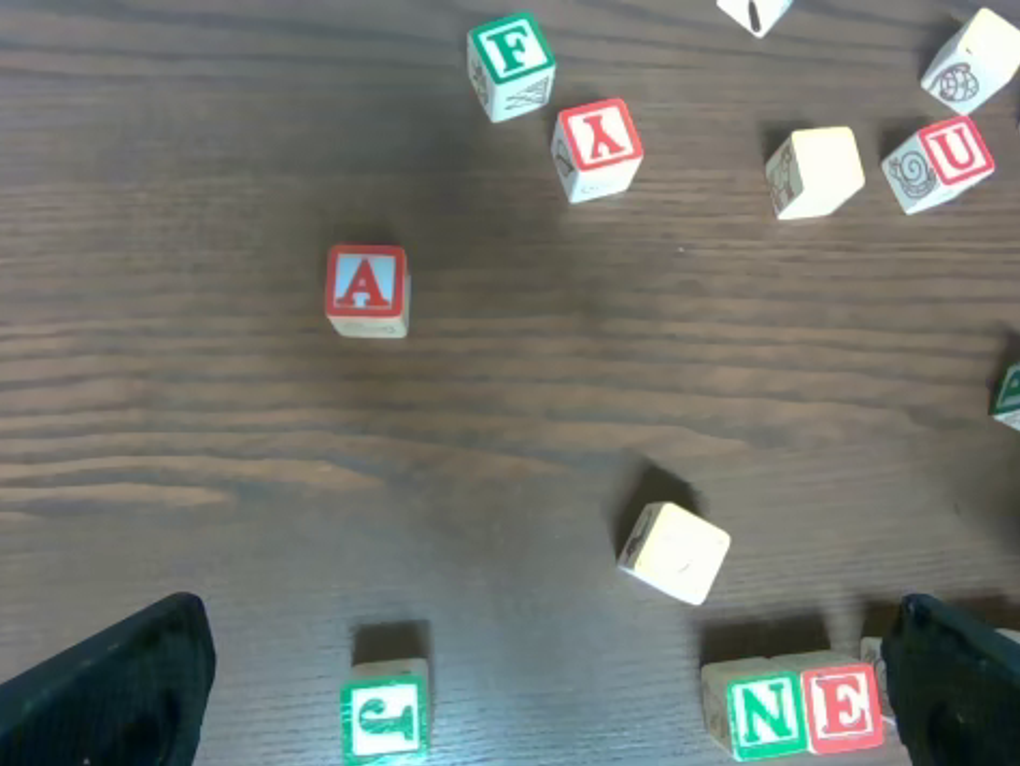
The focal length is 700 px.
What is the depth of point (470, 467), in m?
0.298
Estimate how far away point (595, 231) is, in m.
0.325
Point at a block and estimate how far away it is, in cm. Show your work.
Location: (674, 551)
Edges: (633, 529), (715, 572)
Size in pixels = sqrt((715 - 633)^2 + (572 - 529)^2) = 93 px
Real size ≈ 3.5 cm
Depth = focal length * real size / size in pixels = 700 * 3.5 / 93 = 26.3 cm
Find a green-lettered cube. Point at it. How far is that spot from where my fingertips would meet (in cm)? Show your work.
Where the fingertips would meet: pixel (535, 635), depth ≈ 9.5 cm
Green-lettered cube: pixel (388, 685), depth ≈ 25.0 cm
Ahead = object depth - fingertip depth = 25.0 - 9.5 = 15.5 cm
Right of the fingertips ≈ -5.4 cm
Down from the fingertips ≈ 7.3 cm
Distance = sqrt(ahead^2 + right^2 + down^2) = sqrt(15.5^2 + (-5.4)^2 + 7.3^2) = 18.0 cm
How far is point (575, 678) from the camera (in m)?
0.286
